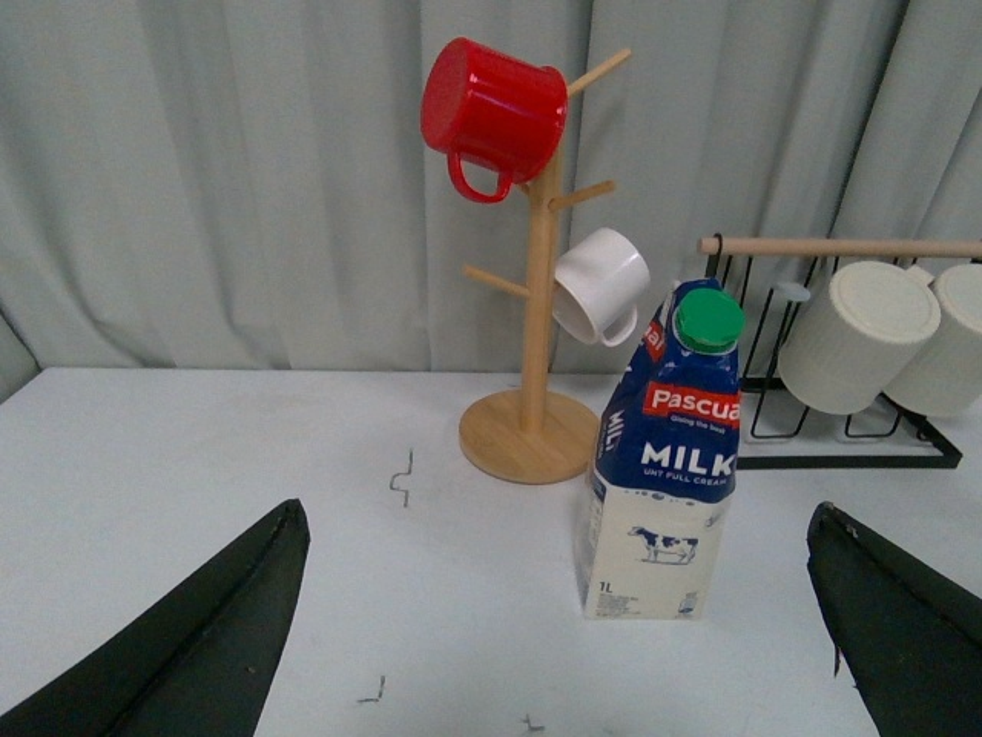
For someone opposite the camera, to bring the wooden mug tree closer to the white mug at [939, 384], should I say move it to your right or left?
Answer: left
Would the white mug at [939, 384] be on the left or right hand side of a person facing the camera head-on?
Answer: left
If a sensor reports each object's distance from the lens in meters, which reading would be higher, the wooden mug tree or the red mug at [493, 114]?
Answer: the wooden mug tree
